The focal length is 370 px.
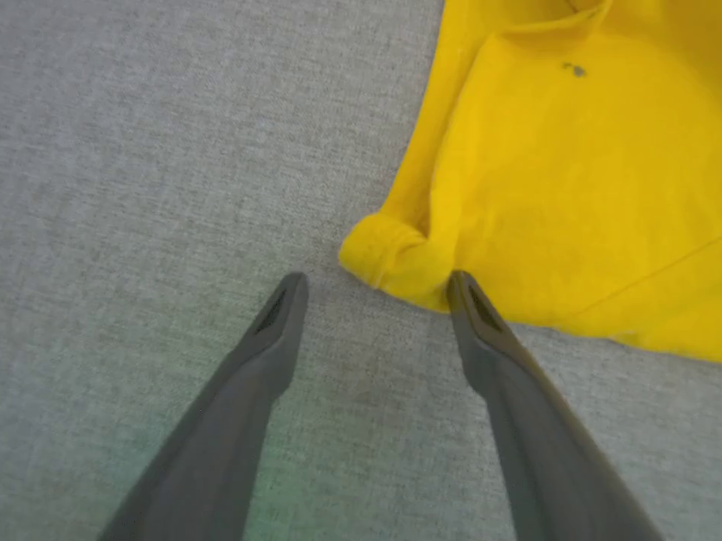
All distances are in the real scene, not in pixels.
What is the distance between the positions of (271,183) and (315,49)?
5.0 centimetres

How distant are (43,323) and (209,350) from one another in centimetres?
4.7

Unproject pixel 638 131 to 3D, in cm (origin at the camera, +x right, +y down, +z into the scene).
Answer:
(9.3, -4.6, 11.7)

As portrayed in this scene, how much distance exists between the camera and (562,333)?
0.352 feet

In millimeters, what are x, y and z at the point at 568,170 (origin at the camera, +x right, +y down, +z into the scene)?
(65, -32, 112)

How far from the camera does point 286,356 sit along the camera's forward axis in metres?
0.085

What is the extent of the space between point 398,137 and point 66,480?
13.3 centimetres

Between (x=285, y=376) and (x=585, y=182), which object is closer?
(x=285, y=376)

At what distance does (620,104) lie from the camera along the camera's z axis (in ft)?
0.388

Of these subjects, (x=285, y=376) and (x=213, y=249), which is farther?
(x=213, y=249)

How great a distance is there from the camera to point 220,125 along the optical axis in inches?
4.41

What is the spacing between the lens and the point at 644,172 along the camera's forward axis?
0.114 metres

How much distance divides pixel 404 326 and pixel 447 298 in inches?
0.56

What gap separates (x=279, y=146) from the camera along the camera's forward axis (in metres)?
0.111

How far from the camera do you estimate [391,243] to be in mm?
99

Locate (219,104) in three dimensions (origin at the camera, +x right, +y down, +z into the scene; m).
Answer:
(-0.045, -0.053, 0.113)

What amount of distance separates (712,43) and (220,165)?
0.556ft

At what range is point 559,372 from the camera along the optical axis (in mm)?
103

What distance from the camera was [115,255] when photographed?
0.339 ft

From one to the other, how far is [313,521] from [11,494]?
0.259ft
